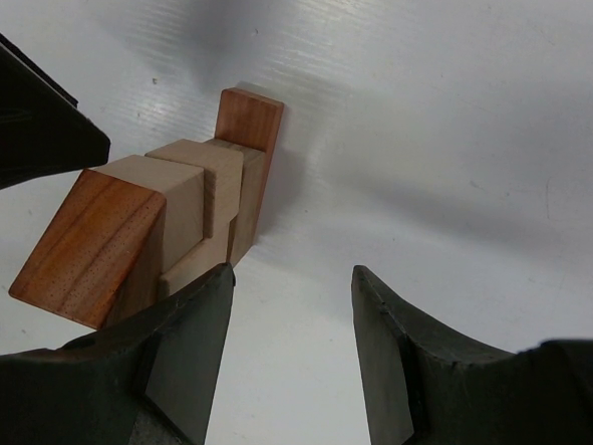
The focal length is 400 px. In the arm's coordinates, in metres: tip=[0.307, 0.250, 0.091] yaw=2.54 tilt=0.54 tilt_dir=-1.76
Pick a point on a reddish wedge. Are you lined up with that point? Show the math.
Reddish wedge: at (86, 242)
Going straight down, the gripper lands at: (331, 205)
Gap right in the image ≈ -0.050 m
Gap up in the image ≈ 0.027 m (as if seen from straight overhead; perspective puts the point's pixel below the landing spot)
Image right, in the arm's axes = (cos(yaw), sin(yaw)) = (cos(2.54), sin(2.54)) = (-0.824, 0.566)
Image up, in the arm's axes = (-sin(yaw), cos(yaw)) = (-0.566, -0.824)
Move = gap right × image right + gap up × image up = -0.050 × (-0.824, 0.566) + 0.027 × (-0.566, -0.824) = (0.026, -0.051) m
Goal = tip + move = (0.307, 0.250) + (0.026, -0.051) = (0.333, 0.199) m
Length of the move = √(0.026² + (-0.051)²) = 0.057 m
Lined up (within 0.02 m)? 0.057 ≥ 0.02, so no
